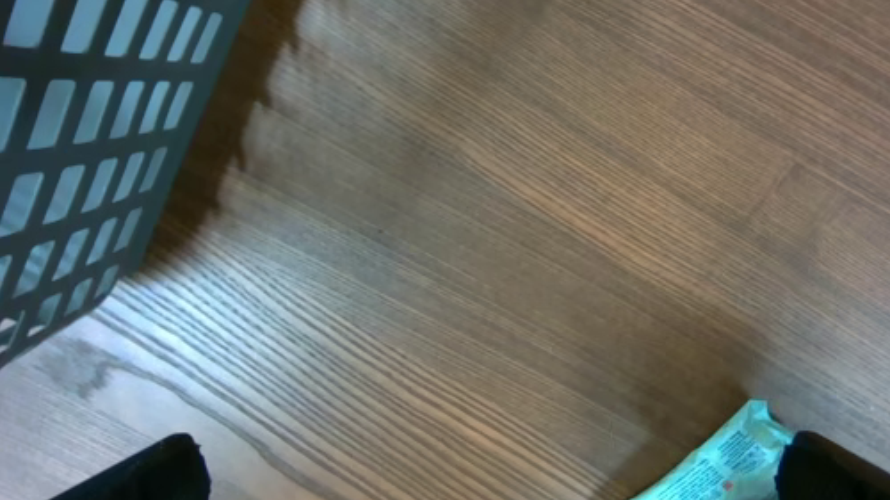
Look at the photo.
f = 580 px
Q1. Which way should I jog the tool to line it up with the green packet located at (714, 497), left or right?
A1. Right

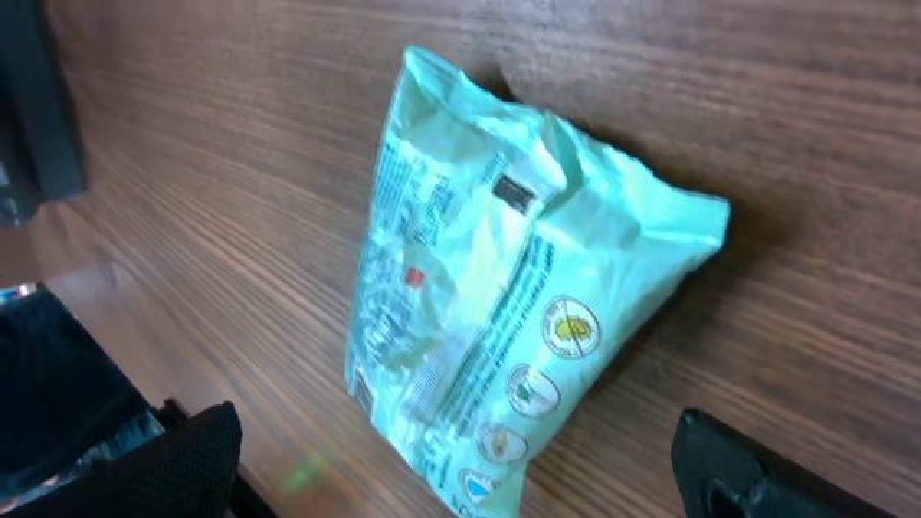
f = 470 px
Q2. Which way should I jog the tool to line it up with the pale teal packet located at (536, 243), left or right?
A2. Right

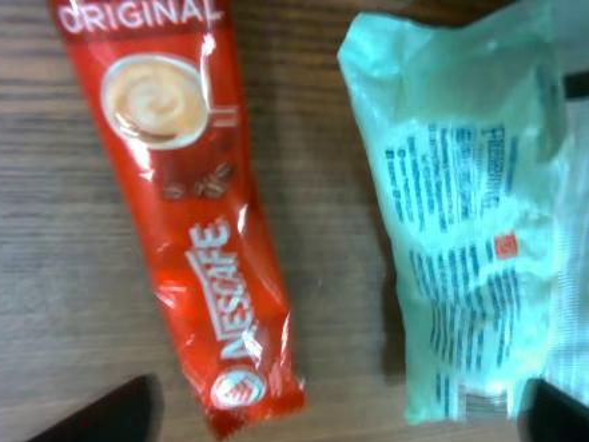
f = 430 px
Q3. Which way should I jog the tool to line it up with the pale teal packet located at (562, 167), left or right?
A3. Right

